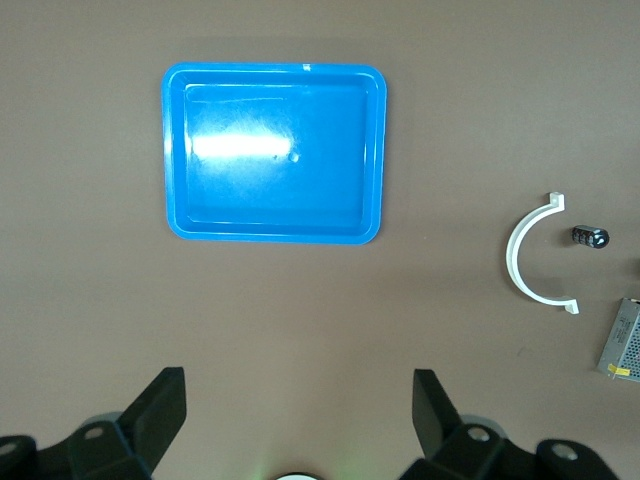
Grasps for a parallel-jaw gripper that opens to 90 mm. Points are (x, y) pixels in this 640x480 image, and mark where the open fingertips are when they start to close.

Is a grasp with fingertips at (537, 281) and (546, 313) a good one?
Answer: Yes

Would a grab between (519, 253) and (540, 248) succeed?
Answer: No

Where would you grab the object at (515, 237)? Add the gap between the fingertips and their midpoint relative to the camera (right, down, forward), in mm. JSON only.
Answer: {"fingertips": [[498, 268], [519, 263]], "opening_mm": 34, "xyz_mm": [300, 34, 624]}

